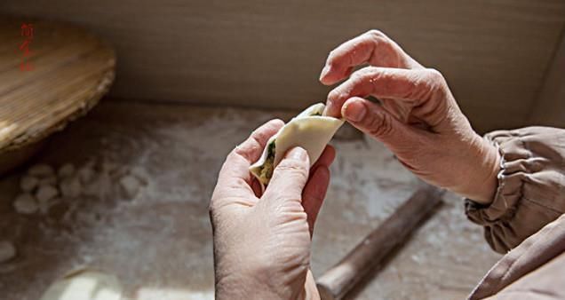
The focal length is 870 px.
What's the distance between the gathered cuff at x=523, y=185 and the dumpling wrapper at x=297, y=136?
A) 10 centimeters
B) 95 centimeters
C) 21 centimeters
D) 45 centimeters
C
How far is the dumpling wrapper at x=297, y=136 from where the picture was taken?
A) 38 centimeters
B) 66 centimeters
B
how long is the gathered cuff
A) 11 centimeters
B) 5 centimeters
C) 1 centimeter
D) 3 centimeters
A
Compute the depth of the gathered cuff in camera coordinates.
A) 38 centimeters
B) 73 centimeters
B
